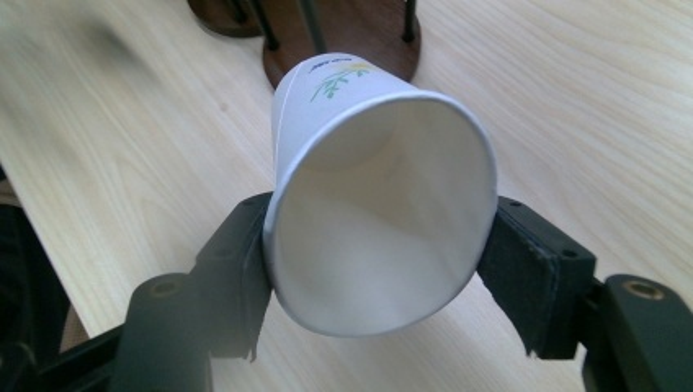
Give the depth of the white paper cup at (380, 220) relative to the camera. In inches, please. -> approximately 5.2 inches
What distance is the spot at pixel (614, 103) from the camera at in inches? -> approximately 8.2 inches
camera to the spot at pixel (116, 110) distance pls
In inches, please. -> approximately 10.2 inches
Relative to the camera, is the spot at pixel (424, 327) farther off than the spot at pixel (355, 96)? Return a boolean. -> true
Let me know the depth of the spot at pixel (543, 144). In inches, please. -> approximately 8.1 inches
What is the Euclidean distance between the white paper cup at (380, 220) and the spot at pixel (473, 202) in inches? -> approximately 1.8 inches
From the camera, how far is the spot at pixel (473, 202) in inches? -> approximately 3.6 inches
